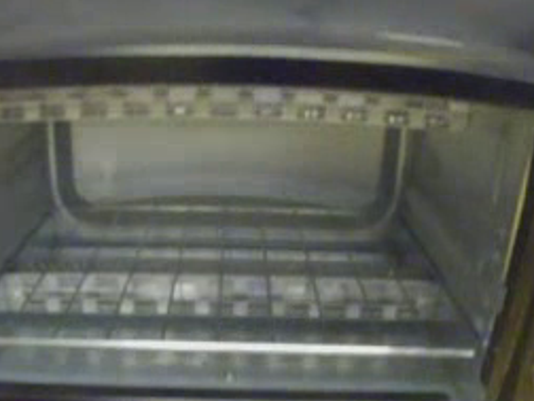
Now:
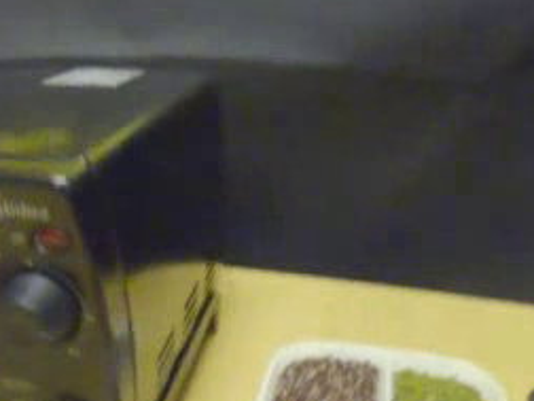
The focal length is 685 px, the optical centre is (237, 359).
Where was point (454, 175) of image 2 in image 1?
out of view
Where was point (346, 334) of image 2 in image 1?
out of view
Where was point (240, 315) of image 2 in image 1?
hidden
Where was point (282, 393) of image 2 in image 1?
out of view
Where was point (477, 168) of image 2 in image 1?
out of view
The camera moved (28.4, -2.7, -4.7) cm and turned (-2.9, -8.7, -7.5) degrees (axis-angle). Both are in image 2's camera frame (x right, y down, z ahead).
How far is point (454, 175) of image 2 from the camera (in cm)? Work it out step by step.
Match in image 1: out of view, so can't triangulate
Depth by eye: about 58.8 cm
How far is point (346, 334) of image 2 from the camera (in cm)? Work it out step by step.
Match in image 1: out of view, so can't triangulate
Depth by eye: about 50.2 cm
